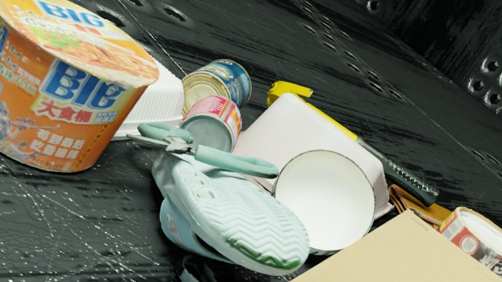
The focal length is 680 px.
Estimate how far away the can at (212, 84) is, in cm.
89.7
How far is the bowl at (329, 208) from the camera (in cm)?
75.9
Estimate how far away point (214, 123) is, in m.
0.77
